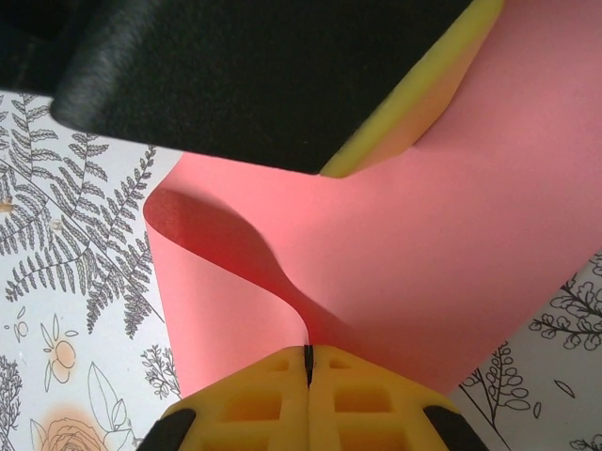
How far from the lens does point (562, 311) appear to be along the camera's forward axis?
3.21 inches

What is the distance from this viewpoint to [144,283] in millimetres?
122

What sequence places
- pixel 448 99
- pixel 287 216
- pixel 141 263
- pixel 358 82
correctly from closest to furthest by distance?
pixel 358 82
pixel 448 99
pixel 287 216
pixel 141 263

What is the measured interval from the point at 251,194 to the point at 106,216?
0.189 ft

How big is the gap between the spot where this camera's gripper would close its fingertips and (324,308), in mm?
15

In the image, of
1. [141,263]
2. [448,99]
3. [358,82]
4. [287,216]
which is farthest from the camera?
[141,263]

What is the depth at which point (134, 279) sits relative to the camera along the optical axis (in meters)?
0.12

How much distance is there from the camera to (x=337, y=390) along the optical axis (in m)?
0.07

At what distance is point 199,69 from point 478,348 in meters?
0.09

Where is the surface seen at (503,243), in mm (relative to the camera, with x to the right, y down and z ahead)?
(46, 4, 84)

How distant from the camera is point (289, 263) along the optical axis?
0.337 ft

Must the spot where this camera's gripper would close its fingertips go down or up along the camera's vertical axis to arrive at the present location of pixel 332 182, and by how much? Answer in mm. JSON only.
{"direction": "up", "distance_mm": 47}

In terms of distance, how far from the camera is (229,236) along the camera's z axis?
0.356 feet

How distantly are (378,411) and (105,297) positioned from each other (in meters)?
0.10

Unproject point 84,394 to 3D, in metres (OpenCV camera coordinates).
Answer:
(-0.082, 0.064, 0.136)

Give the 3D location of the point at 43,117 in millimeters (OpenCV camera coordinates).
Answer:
(-96, -39, 133)

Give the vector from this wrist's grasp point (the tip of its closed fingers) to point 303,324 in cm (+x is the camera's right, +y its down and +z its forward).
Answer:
(-0.1, -0.8, 0.8)

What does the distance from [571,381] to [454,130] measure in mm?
63

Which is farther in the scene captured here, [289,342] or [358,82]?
[289,342]

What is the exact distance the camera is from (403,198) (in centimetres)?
9.0

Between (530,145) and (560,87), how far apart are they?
0.043 feet

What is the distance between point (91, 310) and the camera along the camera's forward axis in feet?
0.43

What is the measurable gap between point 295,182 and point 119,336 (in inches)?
3.36

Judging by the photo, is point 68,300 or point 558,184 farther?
point 68,300

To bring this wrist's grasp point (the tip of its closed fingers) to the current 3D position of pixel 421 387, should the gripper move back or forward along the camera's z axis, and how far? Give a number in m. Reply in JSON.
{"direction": "back", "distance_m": 0.025}

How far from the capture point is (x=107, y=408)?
133mm

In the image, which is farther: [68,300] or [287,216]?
[68,300]
